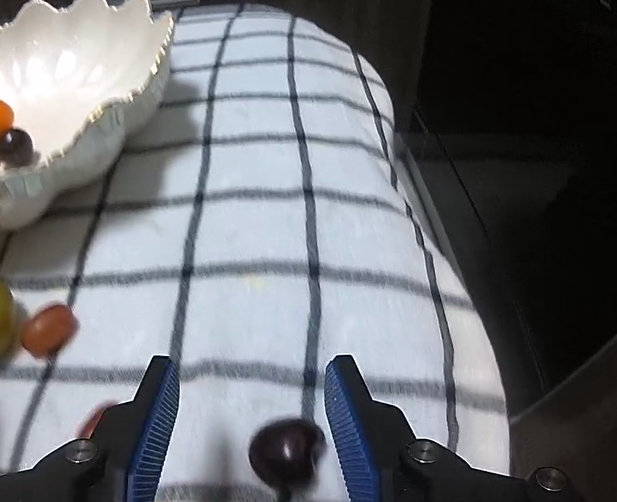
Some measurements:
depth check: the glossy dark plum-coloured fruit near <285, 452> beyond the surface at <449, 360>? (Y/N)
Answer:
N
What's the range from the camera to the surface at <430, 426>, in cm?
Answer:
Approximately 16.3 cm.
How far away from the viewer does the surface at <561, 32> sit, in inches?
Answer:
Roughly 14.7 in.
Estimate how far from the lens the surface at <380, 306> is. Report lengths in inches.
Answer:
Estimated at 7.9 in.
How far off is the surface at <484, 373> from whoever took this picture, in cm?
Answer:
18.6 cm.
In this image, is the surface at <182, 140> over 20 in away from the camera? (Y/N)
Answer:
N
